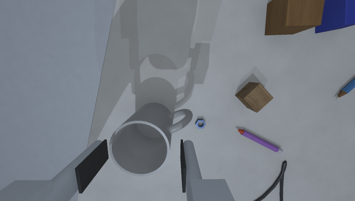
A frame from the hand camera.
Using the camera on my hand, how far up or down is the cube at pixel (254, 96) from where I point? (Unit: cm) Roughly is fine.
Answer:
Up 4 centimetres
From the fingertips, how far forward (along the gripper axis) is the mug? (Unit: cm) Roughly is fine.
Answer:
9 centimetres
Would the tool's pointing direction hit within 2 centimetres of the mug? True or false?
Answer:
False
